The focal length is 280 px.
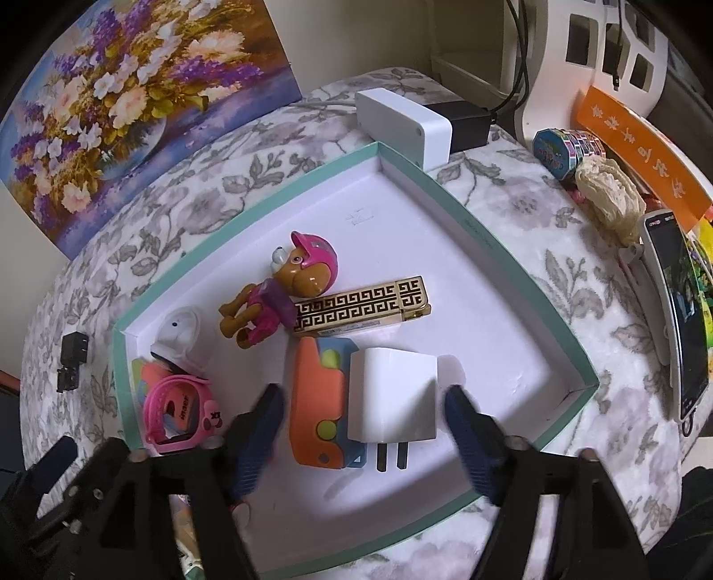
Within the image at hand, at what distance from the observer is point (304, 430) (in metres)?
0.127

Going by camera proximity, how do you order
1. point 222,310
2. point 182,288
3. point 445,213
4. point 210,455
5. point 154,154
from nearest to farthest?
1. point 210,455
2. point 222,310
3. point 445,213
4. point 182,288
5. point 154,154

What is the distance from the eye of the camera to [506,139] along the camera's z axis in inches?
8.45

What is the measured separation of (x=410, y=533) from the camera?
0.097 m

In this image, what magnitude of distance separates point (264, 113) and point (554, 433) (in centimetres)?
47.5

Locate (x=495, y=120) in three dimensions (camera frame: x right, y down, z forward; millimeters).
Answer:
(152, -218, 224)

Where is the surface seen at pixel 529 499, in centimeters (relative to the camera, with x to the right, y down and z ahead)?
(4.2, 4.6, 4.7)

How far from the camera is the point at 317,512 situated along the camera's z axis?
0.129 meters

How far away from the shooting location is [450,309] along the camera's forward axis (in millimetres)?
160

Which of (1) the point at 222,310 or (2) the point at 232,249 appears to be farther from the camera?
(2) the point at 232,249

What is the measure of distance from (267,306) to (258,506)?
0.128 m

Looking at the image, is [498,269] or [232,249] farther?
[232,249]

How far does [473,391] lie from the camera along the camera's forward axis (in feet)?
0.460

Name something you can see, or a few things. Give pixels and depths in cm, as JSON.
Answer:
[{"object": "tray", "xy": [512, 263], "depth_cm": 13.7}, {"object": "white charger", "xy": [392, 394], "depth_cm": 11.3}]

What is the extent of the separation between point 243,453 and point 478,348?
132 mm

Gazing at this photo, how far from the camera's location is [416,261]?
176mm

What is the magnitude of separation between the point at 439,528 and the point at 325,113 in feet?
1.361

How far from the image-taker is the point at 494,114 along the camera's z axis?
7.58 inches
